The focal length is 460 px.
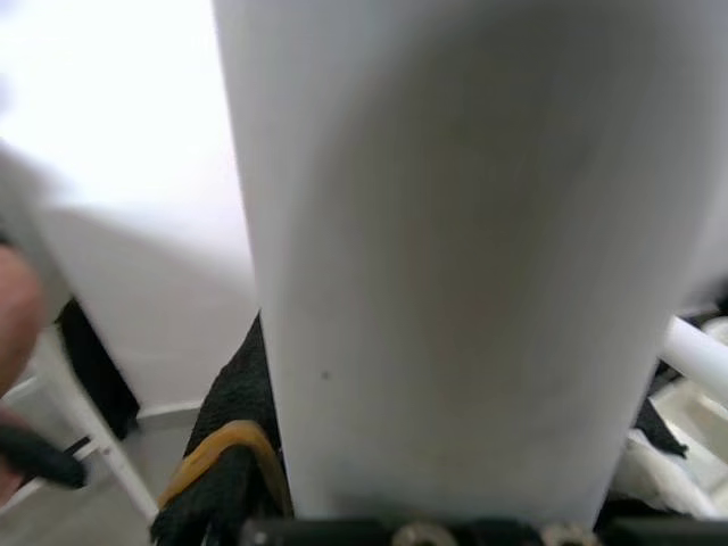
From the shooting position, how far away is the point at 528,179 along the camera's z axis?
0.139ft

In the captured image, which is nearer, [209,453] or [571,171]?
[571,171]

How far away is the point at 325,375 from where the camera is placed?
5.8 cm

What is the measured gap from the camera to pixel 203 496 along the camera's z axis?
0.206 feet

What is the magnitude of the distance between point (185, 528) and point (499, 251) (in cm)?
5.6

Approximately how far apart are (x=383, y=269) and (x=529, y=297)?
0.051 ft

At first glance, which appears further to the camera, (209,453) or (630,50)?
(209,453)

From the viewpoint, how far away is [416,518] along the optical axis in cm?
6.4

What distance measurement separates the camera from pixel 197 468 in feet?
0.21

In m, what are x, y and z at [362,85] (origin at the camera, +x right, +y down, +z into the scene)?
(0.000, -0.017, 0.041)

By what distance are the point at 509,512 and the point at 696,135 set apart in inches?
2.05

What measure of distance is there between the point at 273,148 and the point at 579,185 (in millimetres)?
31

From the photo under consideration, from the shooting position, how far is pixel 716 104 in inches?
1.68

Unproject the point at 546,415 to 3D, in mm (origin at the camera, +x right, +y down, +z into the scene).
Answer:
(23, 18, 56)

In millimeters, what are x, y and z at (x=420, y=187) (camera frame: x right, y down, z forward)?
(6, -8, 44)

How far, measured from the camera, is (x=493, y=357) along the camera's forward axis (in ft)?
0.17

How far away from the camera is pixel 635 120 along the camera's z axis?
0.136 feet

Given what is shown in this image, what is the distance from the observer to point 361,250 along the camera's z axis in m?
0.05

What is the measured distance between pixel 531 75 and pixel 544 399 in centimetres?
3.7
